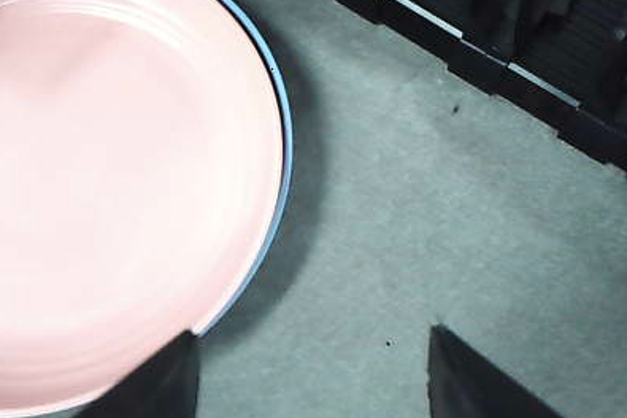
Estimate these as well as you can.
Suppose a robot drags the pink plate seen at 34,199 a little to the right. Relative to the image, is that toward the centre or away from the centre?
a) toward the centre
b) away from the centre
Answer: a)
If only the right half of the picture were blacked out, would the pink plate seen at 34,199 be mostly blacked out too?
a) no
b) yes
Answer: a)
